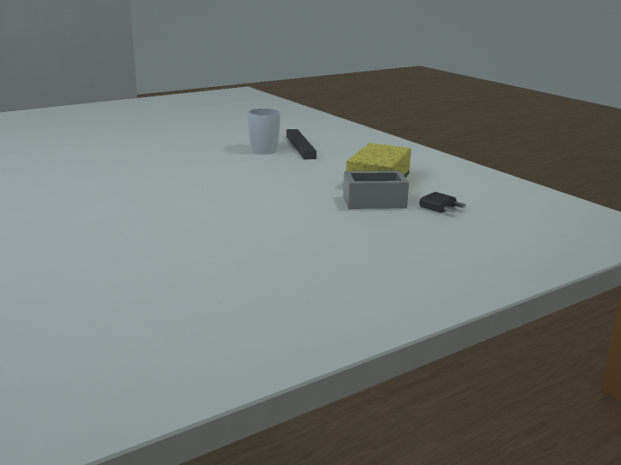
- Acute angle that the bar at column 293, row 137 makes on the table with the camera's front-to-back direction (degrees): 14°
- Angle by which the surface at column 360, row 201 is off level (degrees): 90°
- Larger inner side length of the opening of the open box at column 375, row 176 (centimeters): 6 centimetres
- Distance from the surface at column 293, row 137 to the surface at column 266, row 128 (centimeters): 8 centimetres
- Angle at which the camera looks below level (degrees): 22°
